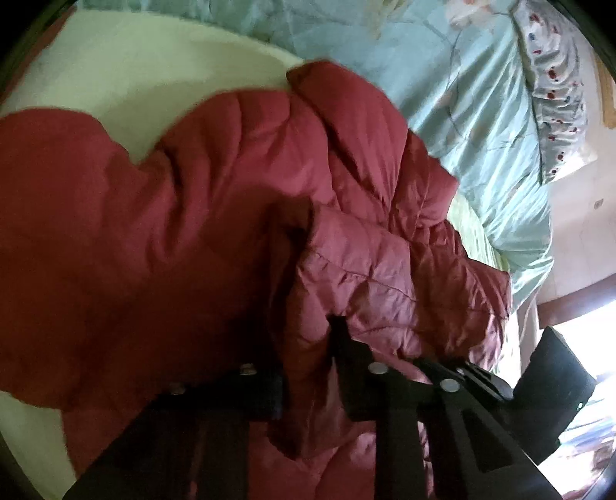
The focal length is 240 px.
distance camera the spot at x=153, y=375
3.3 inches.

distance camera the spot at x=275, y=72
9.1 inches.

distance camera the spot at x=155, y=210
4.0 inches.

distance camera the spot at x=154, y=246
4.0 inches.

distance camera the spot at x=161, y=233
4.1 inches.

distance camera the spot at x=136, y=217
3.7 inches.

